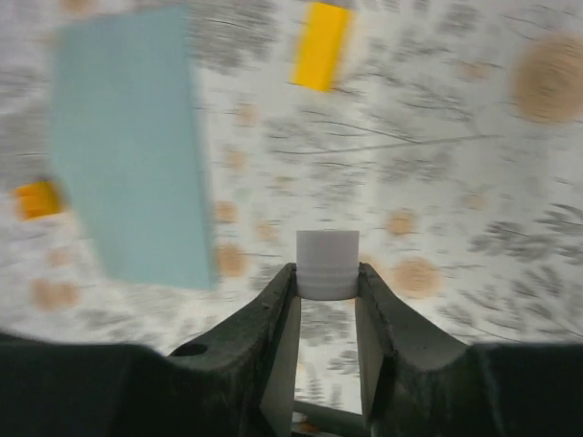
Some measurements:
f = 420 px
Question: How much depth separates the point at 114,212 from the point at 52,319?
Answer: ~8.1 cm

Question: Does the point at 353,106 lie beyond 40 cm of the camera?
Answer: no

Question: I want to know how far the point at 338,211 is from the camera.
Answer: ~28.6 cm

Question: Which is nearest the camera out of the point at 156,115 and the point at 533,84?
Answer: the point at 533,84

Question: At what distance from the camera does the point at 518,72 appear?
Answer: ~21.8 cm

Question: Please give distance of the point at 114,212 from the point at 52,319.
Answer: ~17.1 cm

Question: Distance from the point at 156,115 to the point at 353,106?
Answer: ~16.4 cm

